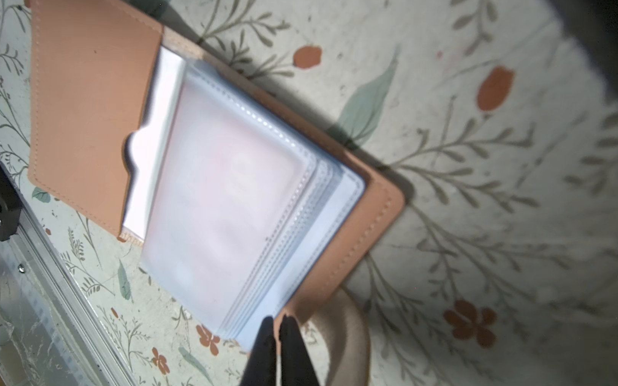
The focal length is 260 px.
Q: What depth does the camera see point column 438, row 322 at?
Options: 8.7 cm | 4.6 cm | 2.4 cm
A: 8.7 cm
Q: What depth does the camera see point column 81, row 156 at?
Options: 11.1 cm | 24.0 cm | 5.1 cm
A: 11.1 cm
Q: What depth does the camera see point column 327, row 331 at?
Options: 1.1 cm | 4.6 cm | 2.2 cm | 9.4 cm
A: 9.4 cm
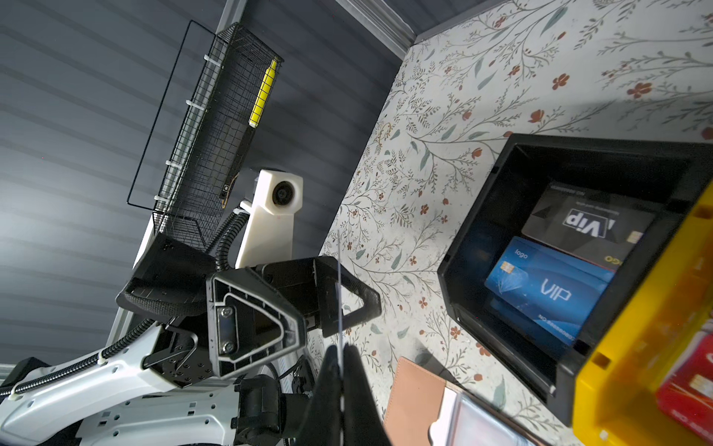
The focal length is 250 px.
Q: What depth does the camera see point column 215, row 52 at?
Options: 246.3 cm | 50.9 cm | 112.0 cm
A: 50.9 cm
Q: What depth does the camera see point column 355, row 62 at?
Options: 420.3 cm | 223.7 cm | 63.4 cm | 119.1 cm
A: 63.4 cm
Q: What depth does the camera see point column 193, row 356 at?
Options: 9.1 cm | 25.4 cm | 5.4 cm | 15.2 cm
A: 25.4 cm
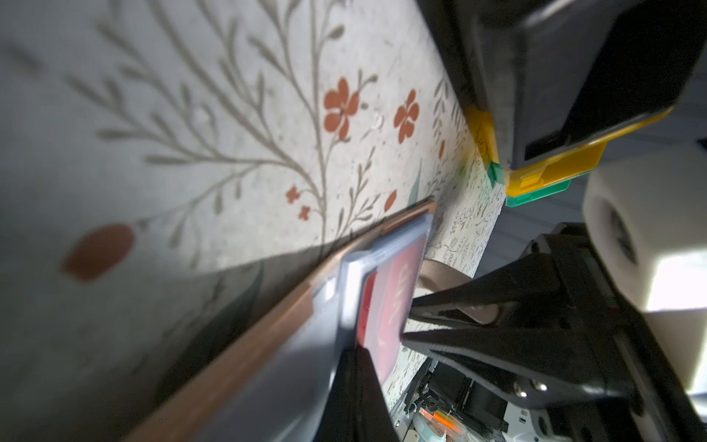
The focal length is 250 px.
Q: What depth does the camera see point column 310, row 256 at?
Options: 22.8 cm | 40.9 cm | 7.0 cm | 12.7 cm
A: 7.0 cm
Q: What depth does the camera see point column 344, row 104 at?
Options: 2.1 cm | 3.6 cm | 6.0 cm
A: 6.0 cm
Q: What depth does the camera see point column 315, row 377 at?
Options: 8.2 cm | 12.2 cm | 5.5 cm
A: 8.2 cm
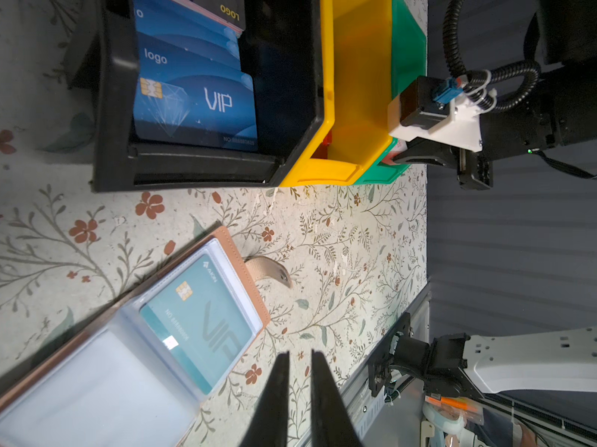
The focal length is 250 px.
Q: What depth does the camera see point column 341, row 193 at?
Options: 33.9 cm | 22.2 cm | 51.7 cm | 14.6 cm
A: 33.9 cm
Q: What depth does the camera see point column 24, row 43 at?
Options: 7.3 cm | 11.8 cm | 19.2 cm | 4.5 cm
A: 11.8 cm
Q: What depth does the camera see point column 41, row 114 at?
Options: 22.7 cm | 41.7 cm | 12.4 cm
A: 12.4 cm
